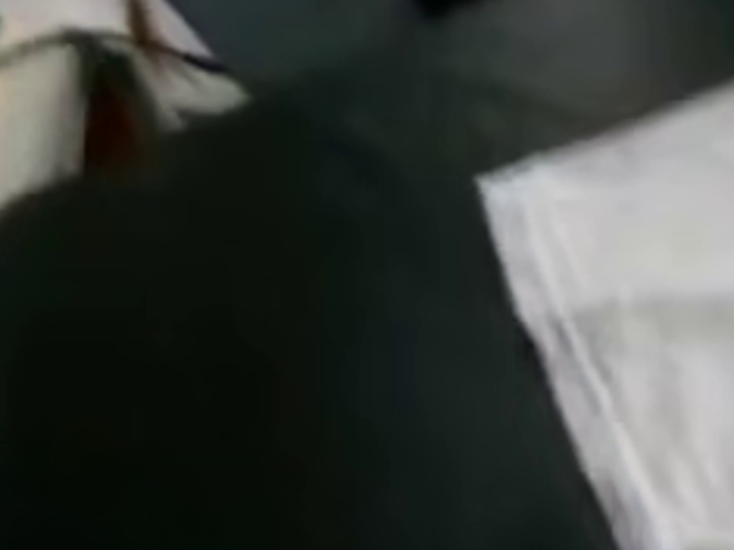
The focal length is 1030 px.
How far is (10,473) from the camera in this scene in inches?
19.08

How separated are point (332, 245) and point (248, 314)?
0.175 ft

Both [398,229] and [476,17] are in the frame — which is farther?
[476,17]

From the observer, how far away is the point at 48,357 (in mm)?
543

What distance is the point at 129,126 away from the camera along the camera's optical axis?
4.097 ft

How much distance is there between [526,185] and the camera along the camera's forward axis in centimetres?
48.2

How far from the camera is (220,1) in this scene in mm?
3245

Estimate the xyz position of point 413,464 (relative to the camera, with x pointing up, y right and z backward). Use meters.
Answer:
(-0.071, 0.018, -0.383)

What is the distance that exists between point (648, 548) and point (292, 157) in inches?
13.57

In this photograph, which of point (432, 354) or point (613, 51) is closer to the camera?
point (432, 354)

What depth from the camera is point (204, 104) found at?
1279mm

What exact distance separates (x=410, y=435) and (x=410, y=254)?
11.2 cm

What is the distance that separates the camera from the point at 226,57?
291.1 cm

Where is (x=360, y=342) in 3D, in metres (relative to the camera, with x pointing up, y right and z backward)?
(-0.030, -0.002, -0.450)

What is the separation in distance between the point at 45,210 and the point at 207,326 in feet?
0.703

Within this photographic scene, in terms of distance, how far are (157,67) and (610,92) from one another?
81.0cm

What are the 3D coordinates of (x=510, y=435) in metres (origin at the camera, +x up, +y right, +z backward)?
(-0.059, 0.054, -0.373)

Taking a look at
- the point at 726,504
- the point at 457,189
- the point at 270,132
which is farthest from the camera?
the point at 270,132

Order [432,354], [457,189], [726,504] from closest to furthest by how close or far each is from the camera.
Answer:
[726,504]
[432,354]
[457,189]

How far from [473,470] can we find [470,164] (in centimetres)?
19.5

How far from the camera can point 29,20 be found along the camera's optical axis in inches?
38.27

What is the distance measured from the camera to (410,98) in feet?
1.928

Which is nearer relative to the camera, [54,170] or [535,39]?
[535,39]
